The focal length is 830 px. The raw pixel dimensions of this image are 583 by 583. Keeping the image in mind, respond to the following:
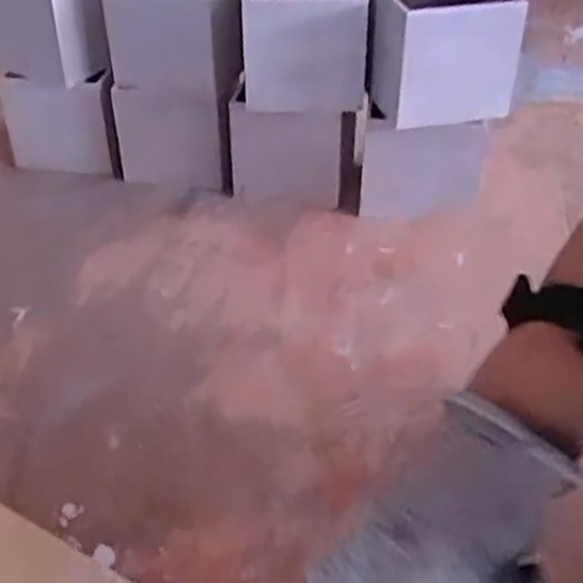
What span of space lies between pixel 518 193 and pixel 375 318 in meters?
0.24

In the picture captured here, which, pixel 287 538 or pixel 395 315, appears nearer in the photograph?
pixel 287 538

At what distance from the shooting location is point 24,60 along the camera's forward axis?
0.89m

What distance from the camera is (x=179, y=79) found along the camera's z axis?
0.83 metres

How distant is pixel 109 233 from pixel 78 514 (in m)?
0.34

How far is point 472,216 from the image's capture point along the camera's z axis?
0.82 meters

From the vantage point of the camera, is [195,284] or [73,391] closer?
[73,391]

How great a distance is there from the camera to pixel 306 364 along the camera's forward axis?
2.195ft

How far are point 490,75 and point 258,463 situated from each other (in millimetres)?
403

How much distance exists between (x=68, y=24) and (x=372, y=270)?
36.4 cm

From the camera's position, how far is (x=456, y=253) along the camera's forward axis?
779 mm

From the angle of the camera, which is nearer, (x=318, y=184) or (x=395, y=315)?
(x=395, y=315)

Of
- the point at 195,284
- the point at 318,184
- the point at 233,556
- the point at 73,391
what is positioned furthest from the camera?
the point at 318,184

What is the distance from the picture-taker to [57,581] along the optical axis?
51.8 centimetres

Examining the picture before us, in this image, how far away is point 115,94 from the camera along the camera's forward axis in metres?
0.83

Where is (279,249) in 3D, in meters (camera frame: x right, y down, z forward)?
(-0.012, -0.040, 0.789)

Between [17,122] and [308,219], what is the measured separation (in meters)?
0.33

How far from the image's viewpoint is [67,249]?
2.599 feet

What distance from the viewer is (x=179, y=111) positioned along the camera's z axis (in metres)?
0.85

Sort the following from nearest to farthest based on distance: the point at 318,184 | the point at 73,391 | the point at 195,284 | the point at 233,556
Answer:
the point at 233,556, the point at 73,391, the point at 195,284, the point at 318,184

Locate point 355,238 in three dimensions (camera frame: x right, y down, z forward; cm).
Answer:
(6.2, -5.2, 80.8)

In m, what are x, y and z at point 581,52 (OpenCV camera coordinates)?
(0.853, -0.703, 2.430)

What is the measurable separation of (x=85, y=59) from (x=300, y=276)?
12.01 inches
